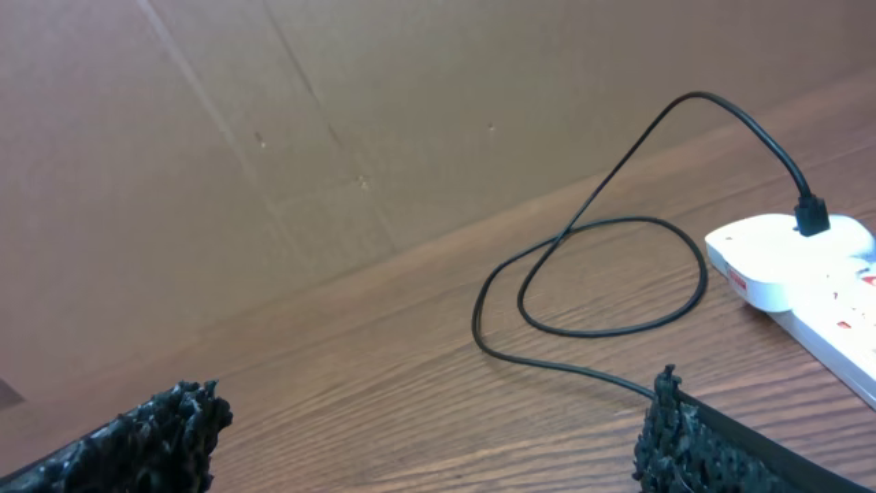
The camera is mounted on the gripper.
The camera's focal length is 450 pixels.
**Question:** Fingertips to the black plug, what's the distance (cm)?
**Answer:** about 28 cm

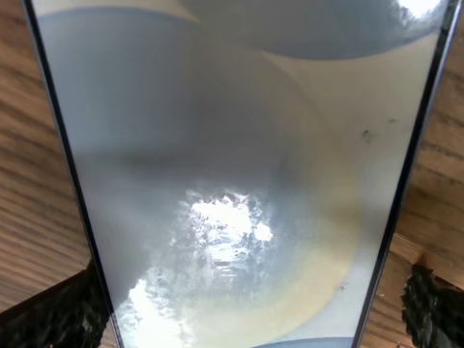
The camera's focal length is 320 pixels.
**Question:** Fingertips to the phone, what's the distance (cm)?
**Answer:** about 6 cm

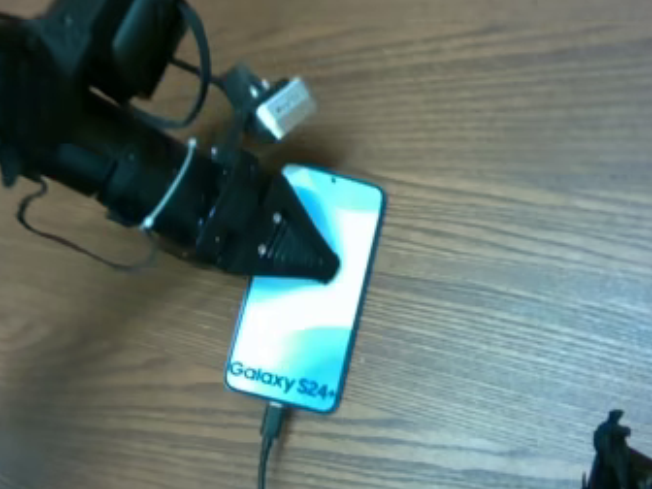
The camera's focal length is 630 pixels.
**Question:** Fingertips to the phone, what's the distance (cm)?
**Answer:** about 32 cm

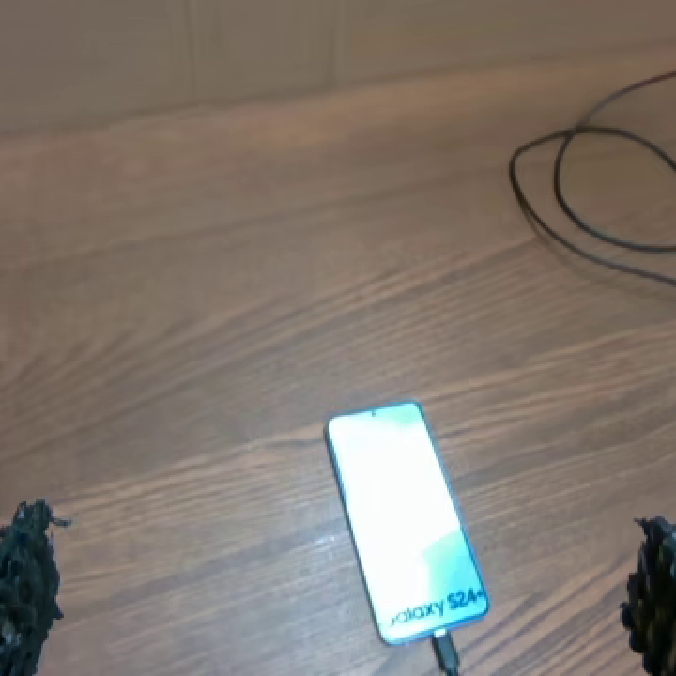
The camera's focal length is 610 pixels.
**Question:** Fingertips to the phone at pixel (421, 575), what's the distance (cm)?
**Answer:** about 33 cm

